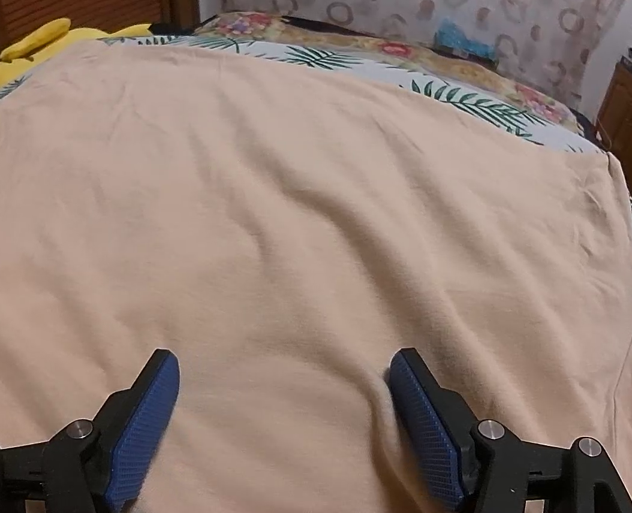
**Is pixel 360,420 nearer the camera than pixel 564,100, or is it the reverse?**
pixel 360,420

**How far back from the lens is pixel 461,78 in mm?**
1073 millimetres

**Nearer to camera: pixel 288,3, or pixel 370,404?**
pixel 370,404

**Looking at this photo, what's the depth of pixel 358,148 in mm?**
212 millimetres

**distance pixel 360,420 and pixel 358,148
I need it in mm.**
154 millimetres

